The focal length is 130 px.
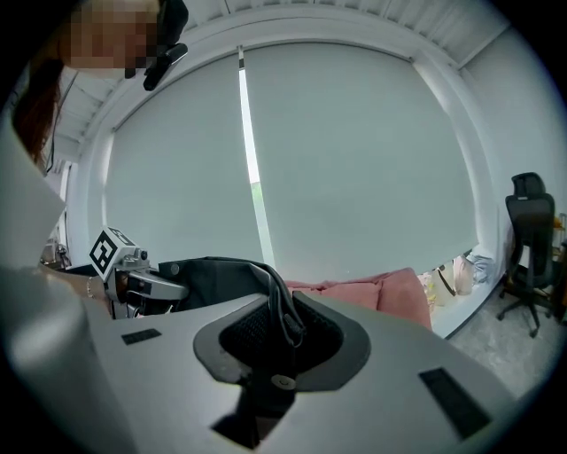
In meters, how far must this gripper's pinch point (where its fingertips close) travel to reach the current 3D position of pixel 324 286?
0.40

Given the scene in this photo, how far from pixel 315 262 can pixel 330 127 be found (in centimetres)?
69.9

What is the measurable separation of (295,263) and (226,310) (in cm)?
58.1

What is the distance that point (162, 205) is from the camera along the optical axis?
2.147 feet

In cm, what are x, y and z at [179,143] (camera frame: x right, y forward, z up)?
(-66.3, 63.2, 52.0)

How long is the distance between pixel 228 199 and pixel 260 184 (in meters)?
0.17

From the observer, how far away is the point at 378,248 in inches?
23.82

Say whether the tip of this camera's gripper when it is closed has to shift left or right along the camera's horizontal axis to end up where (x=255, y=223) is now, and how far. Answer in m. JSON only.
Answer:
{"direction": "left", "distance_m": 0.135}

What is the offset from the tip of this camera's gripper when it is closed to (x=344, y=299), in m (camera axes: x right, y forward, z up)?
(0.189, 0.260, -0.173)

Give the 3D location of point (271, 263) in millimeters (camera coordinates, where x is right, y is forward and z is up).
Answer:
(-67, 635, -183)

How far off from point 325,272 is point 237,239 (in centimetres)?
45.9

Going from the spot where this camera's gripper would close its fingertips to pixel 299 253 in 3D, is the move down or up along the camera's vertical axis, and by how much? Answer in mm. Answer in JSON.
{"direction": "down", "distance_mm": 75}

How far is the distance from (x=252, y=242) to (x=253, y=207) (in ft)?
0.56

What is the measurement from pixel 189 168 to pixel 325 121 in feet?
2.59

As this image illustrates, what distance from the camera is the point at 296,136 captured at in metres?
0.60

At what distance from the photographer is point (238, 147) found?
2.021 feet

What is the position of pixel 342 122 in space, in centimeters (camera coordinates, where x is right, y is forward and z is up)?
(30.5, 58.3, 55.3)

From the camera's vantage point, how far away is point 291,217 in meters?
0.62

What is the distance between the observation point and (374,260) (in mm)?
609

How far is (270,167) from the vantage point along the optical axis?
2.011ft

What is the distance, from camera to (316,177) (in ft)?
1.98

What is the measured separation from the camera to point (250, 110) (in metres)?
0.60
